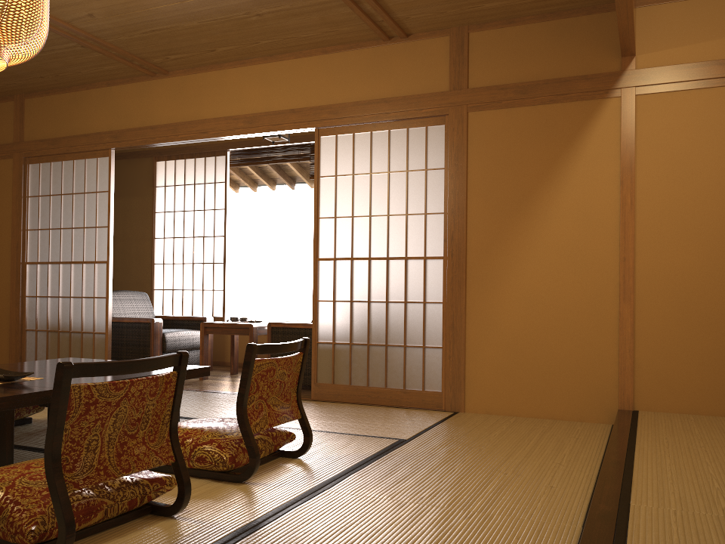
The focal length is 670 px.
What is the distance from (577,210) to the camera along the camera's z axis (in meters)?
4.07

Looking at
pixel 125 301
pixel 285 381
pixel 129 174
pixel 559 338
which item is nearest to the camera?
pixel 285 381

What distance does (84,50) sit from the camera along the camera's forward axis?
4.88 metres

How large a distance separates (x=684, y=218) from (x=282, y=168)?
547 centimetres

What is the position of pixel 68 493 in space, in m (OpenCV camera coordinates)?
(-0.87, 0.66, 1.96)

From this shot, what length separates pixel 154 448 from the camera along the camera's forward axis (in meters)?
2.09

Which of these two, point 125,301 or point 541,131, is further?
point 125,301

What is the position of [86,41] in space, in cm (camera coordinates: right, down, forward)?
(-193, -161, 471)

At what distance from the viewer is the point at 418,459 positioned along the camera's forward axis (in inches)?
119

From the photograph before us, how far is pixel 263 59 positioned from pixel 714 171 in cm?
312

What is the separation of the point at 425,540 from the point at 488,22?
341cm

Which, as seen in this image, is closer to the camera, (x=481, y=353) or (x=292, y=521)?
(x=292, y=521)

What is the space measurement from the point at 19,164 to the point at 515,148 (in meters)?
4.36

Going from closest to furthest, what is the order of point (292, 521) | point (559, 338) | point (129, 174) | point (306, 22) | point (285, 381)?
point (292, 521) < point (285, 381) < point (559, 338) < point (306, 22) < point (129, 174)

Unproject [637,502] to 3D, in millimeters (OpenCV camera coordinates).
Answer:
(867, 727, 2099)

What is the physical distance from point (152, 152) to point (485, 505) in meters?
6.23

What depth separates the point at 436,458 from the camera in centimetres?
304

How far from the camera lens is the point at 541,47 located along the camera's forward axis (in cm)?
420

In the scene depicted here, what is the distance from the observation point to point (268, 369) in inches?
106

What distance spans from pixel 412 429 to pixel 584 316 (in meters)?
1.26

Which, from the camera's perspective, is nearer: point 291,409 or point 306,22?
point 291,409

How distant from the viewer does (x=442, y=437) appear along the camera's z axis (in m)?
3.49

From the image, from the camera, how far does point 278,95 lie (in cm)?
493
